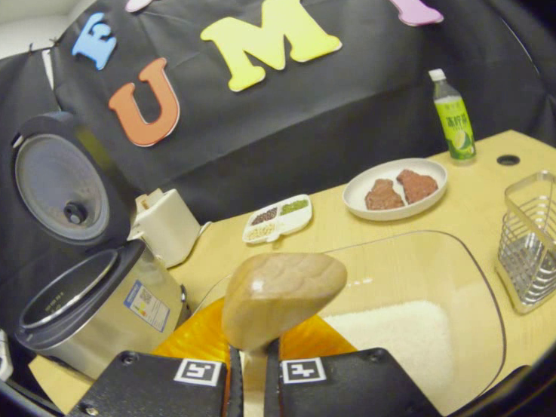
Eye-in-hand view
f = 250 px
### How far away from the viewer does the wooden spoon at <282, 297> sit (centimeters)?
7.3 centimetres

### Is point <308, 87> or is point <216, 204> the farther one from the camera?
Point <216, 204>

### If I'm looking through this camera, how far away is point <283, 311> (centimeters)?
7.6 centimetres

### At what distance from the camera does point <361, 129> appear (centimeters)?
58.9 centimetres

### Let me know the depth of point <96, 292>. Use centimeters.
18.4 centimetres

